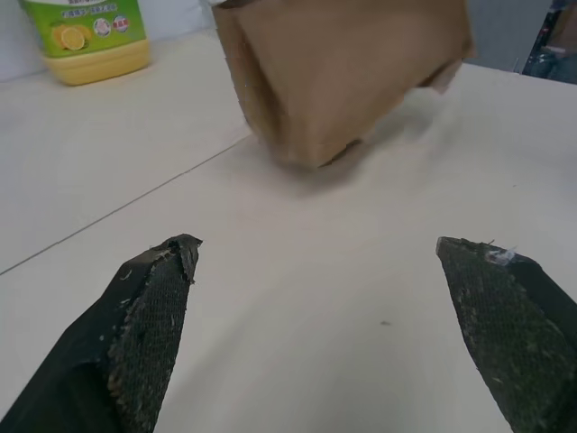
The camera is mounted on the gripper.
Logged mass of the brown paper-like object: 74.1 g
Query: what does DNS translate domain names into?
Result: IP addresses
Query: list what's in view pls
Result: brown paper-like object, yellow container, pale tabletop, two dark gripper fingers
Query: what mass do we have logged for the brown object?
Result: The logged mass is 74.1 g.
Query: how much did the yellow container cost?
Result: Can't tell the price from the photo.
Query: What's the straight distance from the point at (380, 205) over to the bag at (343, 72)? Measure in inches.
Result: 4.2 inches
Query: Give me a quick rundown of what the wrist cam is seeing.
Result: The camera looks across a pale, mostly clear surface with a thin dark line running over it. A brown paper-like object is tilted near the top, and the bottom of a yellow container with a green label shows at the upper left. Two dark, rough-textured gripper fingers come in from the lower corners.
